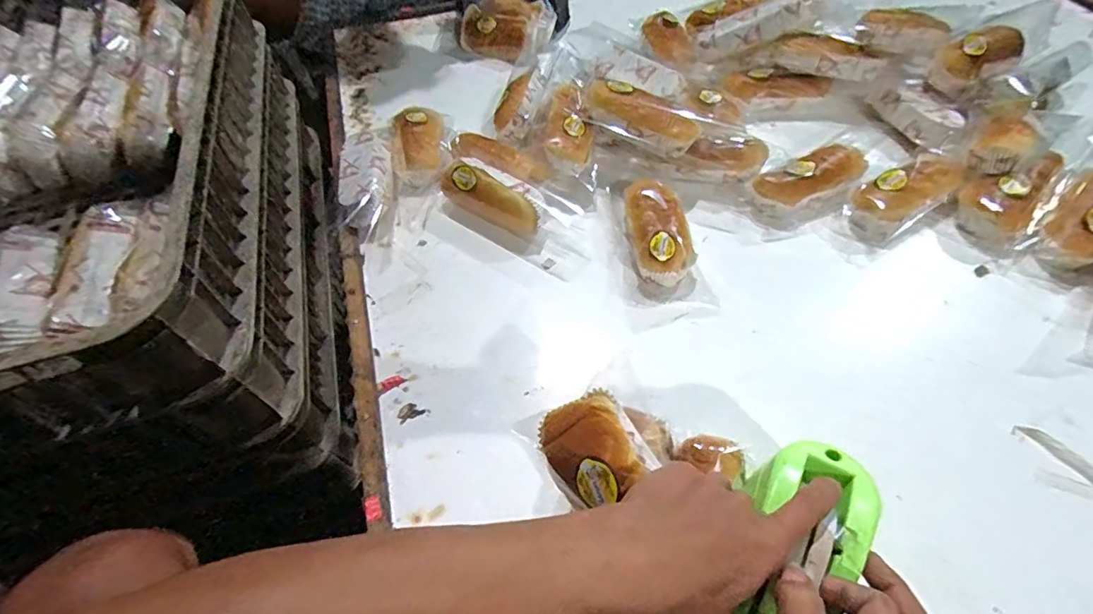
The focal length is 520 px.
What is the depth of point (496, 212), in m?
0.629
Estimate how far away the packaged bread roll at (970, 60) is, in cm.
68.2
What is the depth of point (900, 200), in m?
0.579
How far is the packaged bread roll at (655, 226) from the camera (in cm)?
60.8
